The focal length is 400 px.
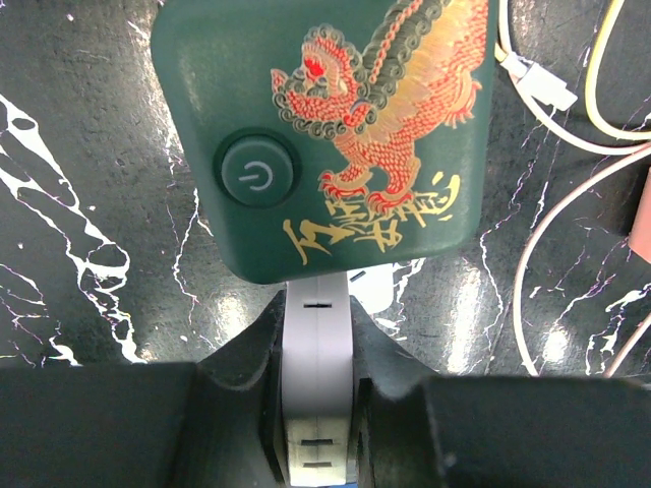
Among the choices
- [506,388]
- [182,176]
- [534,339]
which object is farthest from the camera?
[534,339]

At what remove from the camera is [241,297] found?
0.656 ft

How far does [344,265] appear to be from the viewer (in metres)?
0.085

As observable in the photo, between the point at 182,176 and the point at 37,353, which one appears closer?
the point at 182,176

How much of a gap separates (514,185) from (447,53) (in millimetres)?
132

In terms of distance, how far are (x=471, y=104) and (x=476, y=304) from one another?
0.562 feet

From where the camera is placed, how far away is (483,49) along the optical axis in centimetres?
6.3

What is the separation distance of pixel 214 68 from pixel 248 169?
1.6cm

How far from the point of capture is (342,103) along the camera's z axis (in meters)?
0.066

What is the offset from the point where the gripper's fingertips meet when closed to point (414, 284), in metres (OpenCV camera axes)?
(0.047, 0.000, 0.056)

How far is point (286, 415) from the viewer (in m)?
0.090

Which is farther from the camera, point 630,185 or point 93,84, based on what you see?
point 630,185

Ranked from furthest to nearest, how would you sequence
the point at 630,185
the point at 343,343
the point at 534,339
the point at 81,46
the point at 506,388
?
the point at 534,339 > the point at 630,185 > the point at 81,46 > the point at 343,343 > the point at 506,388

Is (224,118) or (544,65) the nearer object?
(224,118)

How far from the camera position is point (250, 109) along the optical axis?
65 mm

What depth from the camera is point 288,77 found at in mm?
63

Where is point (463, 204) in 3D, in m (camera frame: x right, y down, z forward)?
(0.027, -0.009, 0.080)

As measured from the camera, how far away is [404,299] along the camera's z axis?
211 millimetres

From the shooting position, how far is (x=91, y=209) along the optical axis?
0.165 m

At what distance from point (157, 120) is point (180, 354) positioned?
0.130m

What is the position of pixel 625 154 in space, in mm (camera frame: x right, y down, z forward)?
(130, -41, 170)

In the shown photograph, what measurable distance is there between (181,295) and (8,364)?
4.28 inches

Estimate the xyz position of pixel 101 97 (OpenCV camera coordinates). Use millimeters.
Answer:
(-81, -54, 141)

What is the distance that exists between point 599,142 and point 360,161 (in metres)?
0.151

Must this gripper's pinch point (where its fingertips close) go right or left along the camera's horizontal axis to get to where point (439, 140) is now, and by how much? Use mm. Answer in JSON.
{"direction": "right", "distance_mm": 22}

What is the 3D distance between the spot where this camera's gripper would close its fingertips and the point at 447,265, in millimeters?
82

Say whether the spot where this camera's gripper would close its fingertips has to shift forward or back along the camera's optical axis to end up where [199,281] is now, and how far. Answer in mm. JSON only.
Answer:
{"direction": "forward", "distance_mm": 42}
